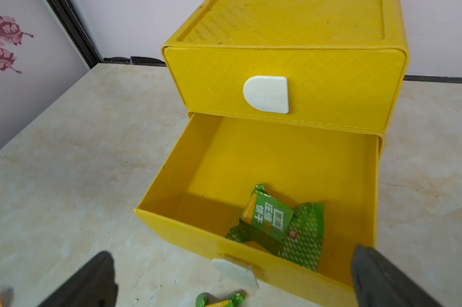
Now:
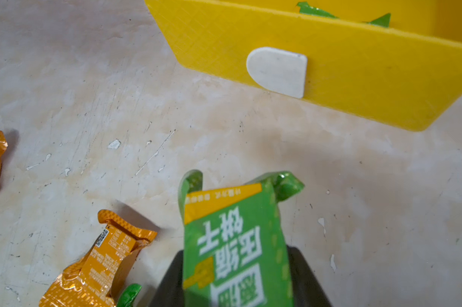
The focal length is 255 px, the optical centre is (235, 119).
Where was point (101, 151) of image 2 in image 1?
out of view
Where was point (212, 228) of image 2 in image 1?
moved
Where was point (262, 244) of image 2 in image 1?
moved
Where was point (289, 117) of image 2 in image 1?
hidden
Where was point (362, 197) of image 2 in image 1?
out of view
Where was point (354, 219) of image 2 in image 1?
out of view
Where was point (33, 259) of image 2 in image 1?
out of view
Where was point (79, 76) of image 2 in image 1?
[76, 224]
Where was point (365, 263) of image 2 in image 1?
out of view
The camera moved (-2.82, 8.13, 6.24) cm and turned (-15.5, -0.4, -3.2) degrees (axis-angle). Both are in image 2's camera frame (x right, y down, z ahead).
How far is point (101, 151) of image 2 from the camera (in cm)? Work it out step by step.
Same point in image 1: out of view, so can't triangulate
Depth ≈ 28.0 cm
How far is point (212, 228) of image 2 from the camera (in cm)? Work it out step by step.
Same point in image 1: it moved, so can't triangulate
Depth ≈ 8.3 cm
